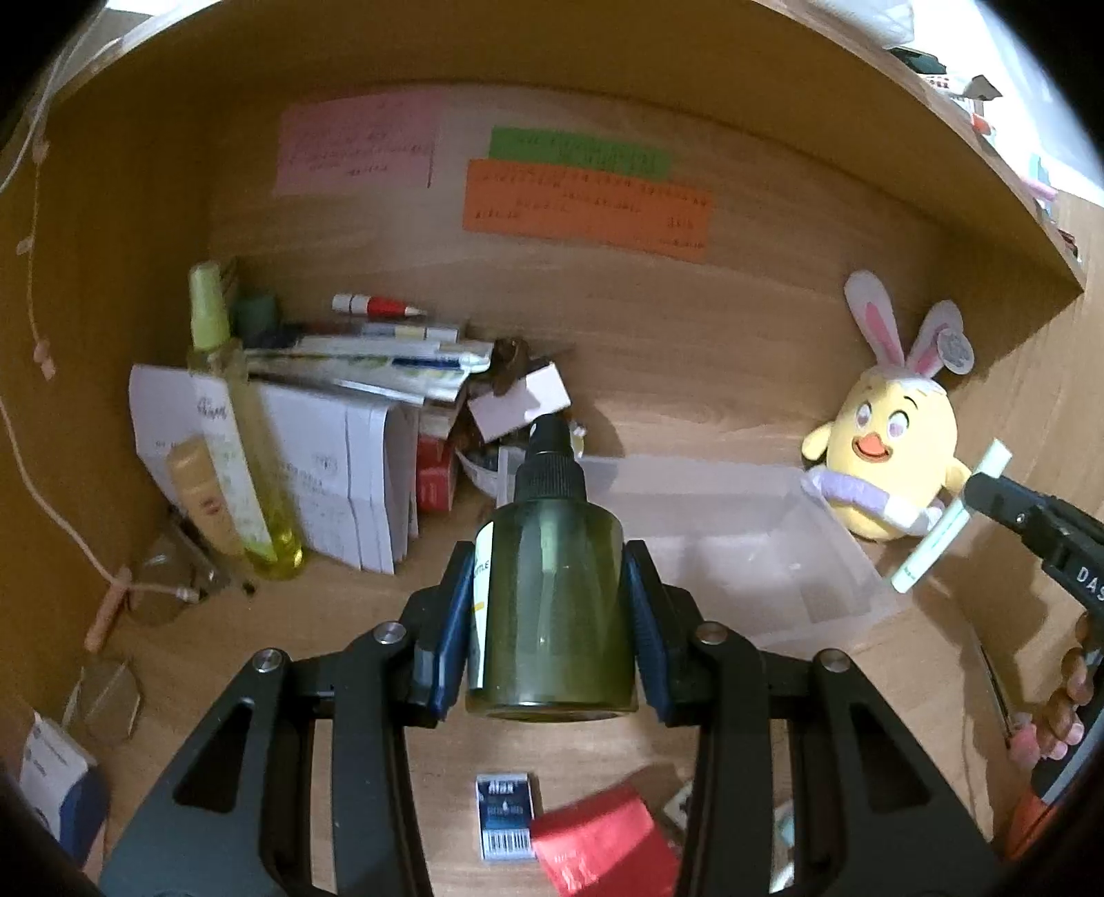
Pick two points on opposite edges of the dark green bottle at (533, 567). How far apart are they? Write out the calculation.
Actual span ≈ 3.4 cm
Edges: (475, 566), (620, 569)
Span in pixels = √((620 - 475)² + (569 - 566)²) = 145 px
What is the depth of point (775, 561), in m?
0.321
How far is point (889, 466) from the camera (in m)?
0.310
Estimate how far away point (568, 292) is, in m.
0.345
